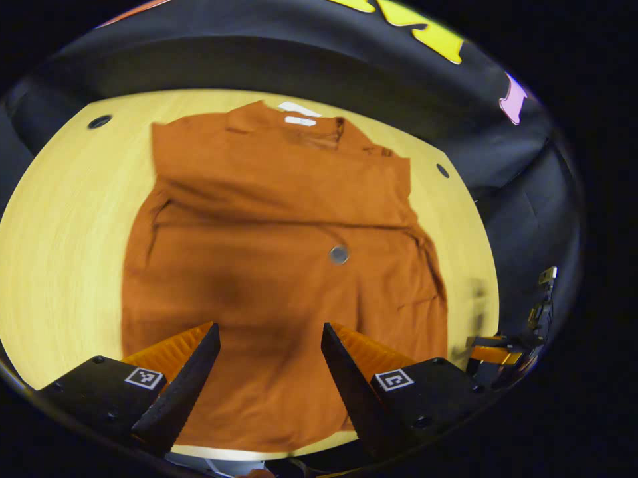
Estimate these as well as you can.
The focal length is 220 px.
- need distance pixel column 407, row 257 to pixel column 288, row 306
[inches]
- It's about 7.6 in.
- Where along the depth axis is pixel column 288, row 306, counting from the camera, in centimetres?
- It's about 20.5 cm away.
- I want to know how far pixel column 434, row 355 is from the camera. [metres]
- It's roughly 0.249 m from the lens.
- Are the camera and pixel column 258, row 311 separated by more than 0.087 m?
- Yes.
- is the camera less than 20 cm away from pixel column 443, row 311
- No.
